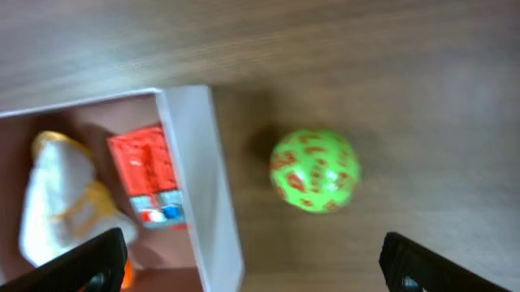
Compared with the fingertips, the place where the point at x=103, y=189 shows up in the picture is higher.
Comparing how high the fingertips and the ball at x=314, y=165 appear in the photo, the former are lower.
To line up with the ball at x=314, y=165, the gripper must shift right.
